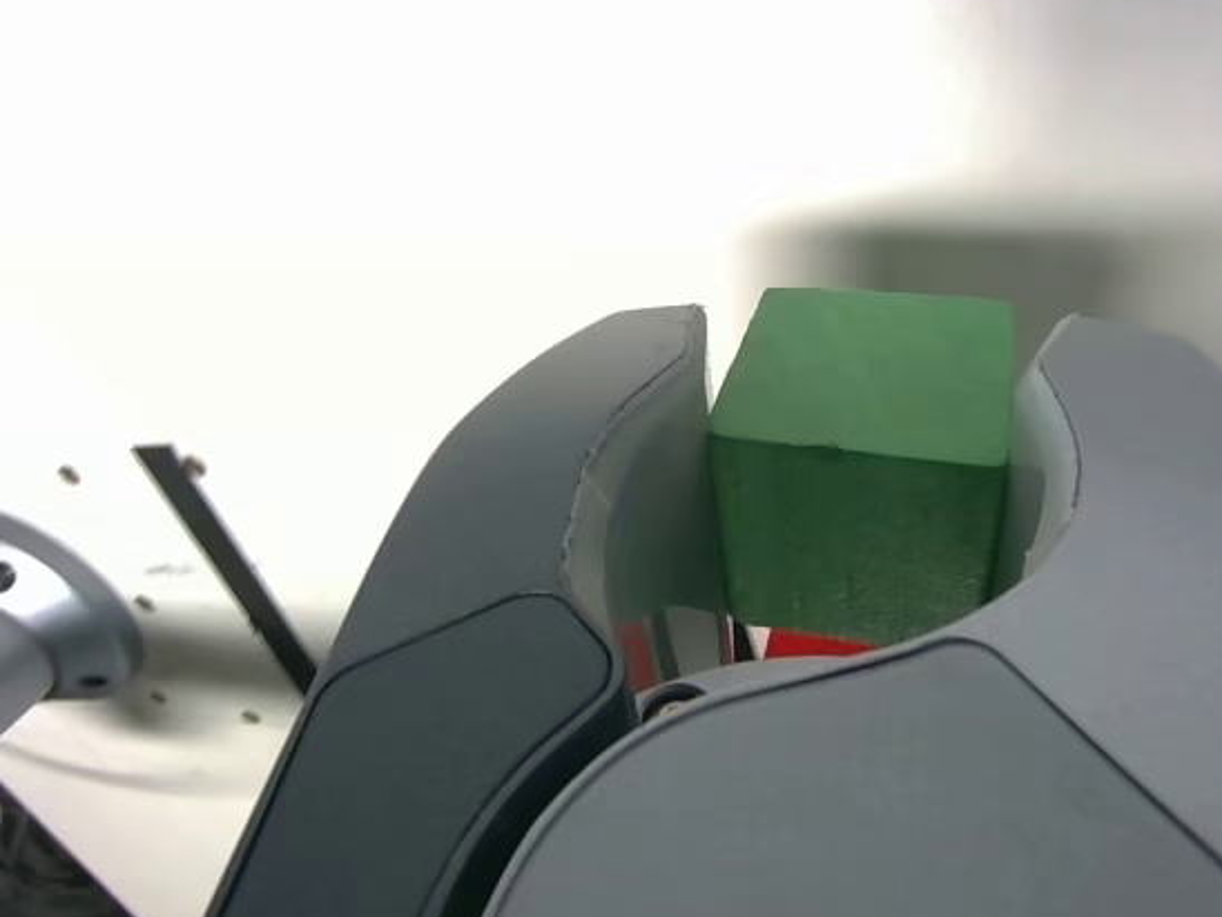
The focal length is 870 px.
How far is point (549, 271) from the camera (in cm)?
22.1
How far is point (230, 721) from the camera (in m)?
0.39
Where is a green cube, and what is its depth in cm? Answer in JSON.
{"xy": [868, 458], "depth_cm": 10.5}
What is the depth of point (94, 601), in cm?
35.2
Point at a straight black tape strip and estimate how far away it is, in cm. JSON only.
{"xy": [221, 554], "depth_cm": 32.4}
